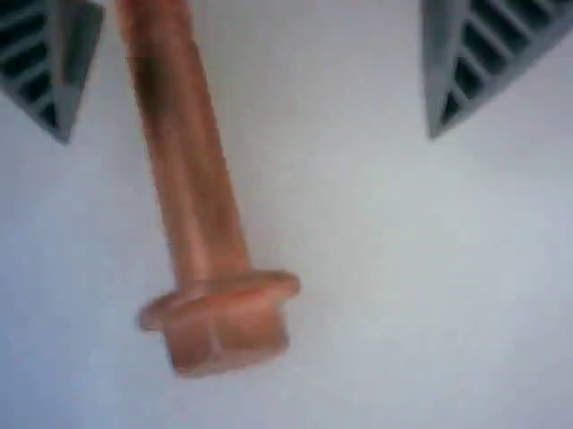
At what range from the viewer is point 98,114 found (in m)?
0.126

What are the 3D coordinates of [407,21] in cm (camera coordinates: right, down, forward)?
(3.6, -5.2, 11.3)

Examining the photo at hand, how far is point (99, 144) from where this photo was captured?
129 mm

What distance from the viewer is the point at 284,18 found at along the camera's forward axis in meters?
0.114

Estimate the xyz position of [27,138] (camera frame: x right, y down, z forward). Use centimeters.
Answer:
(-7.9, -2.2, 12.9)

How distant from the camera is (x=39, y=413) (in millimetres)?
159

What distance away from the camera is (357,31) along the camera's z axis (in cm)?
11.4

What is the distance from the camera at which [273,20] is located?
0.115 meters

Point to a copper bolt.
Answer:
(192, 223)

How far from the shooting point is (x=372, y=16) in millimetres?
113

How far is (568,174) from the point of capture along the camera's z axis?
122 millimetres

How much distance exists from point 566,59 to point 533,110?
16 mm
